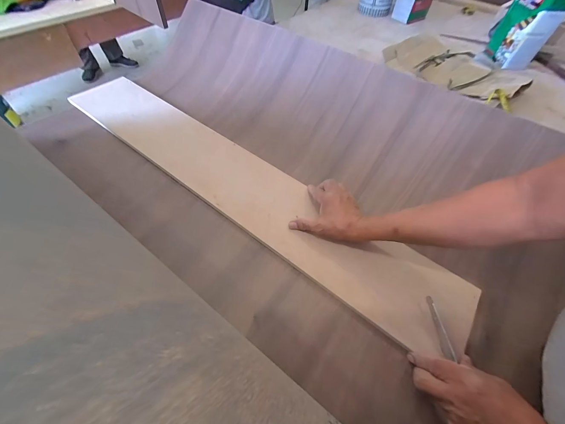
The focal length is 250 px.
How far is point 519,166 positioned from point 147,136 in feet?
2.60

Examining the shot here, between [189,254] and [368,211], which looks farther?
[368,211]

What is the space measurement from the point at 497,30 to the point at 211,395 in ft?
5.16

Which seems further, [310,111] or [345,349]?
[310,111]

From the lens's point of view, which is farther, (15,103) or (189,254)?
(15,103)

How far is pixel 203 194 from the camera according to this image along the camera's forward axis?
53.7 cm

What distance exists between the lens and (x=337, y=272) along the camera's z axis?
1.489ft

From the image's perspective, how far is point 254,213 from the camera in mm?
518

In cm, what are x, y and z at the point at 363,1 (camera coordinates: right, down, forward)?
(39.5, -102.9, 124.2)

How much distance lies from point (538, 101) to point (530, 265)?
773 millimetres

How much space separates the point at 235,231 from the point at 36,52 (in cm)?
147.6

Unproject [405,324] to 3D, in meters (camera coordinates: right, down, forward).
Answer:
(0.196, 0.180, 0.407)

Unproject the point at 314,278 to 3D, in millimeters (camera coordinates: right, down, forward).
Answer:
(56, 118, 448)

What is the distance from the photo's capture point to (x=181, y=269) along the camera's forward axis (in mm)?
447

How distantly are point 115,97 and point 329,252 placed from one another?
74.6 cm

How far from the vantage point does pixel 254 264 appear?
0.47 m

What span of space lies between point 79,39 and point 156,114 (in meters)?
1.01

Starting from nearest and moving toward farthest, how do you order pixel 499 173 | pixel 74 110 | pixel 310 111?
pixel 499 173, pixel 310 111, pixel 74 110

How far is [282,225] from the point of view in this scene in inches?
19.73

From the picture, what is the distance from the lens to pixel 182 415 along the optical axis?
0.12 m

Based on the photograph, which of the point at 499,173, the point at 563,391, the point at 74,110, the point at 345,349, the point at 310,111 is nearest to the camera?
the point at 563,391

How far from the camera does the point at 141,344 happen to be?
13.8 cm

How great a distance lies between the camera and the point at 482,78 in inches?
35.17
